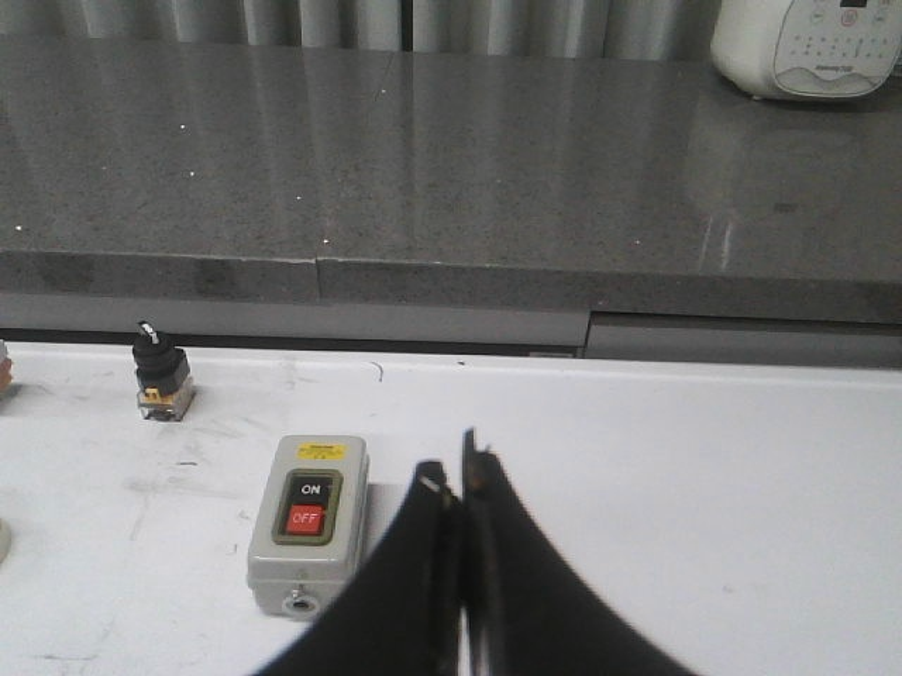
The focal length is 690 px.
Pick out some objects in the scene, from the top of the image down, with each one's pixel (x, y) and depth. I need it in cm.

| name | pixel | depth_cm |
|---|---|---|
| white rice cooker | [816, 49] | 80.8 |
| gray switch box | [306, 541] | 37.9 |

